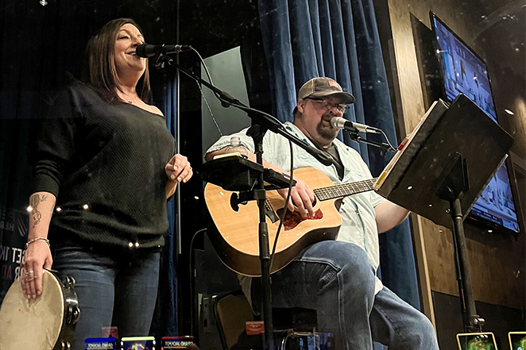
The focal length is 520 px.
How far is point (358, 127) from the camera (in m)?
1.79
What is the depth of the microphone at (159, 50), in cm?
142.2
